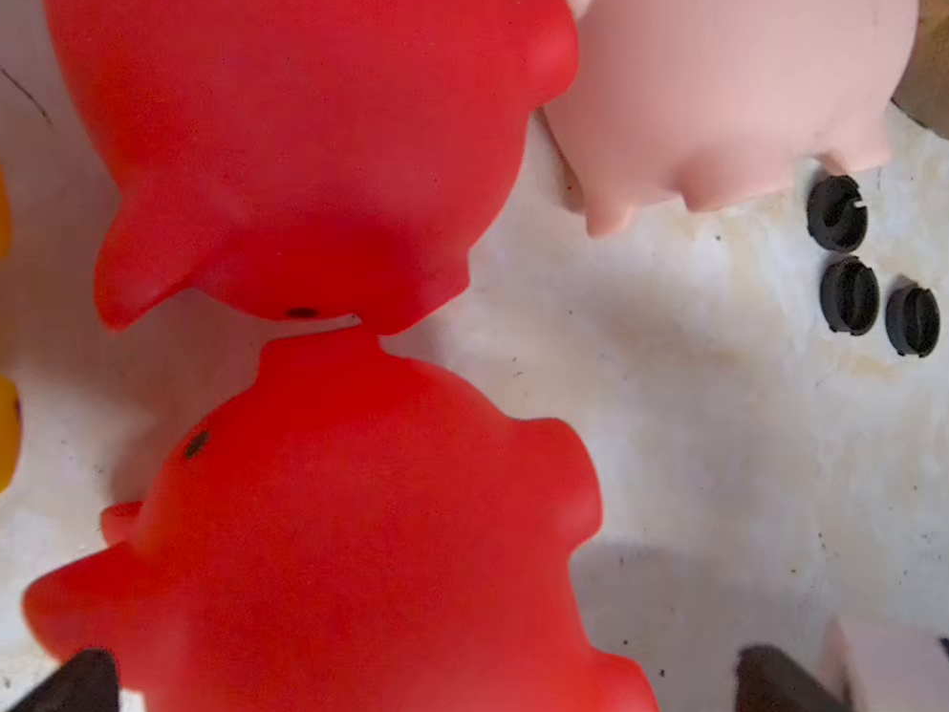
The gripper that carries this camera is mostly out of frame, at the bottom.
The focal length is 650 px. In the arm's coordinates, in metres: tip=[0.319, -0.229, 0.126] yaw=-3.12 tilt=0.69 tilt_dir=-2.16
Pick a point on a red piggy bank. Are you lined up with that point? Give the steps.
Red piggy bank: at (327, 597)
Spot straight below the gripper: (388, 651)
Error right in the picture ≈ -0.009 m
Error up in the picture ≈ 0.007 m
Picture right, in the arm's axes = (cos(yaw), sin(yaw)) = (cos(-3.12), sin(-3.12)) = (-1.000, -0.022)
Picture up, in the arm's axes = (-sin(yaw), cos(yaw)) = (0.022, -1.000)
Move = error right · picture right + error up · picture up = -0.009 · (-1.000, -0.022) + 0.007 · (0.022, -1.000) = (0.009, -0.007) m
New position = tip + move = (0.319, -0.229) + (0.009, -0.007) = (0.328, -0.236) m
Length of the move = √(0.009² + (-0.007)²) = 0.011 m
Lined up (within 0.02 m)? 0.011 < 0.02, so yes
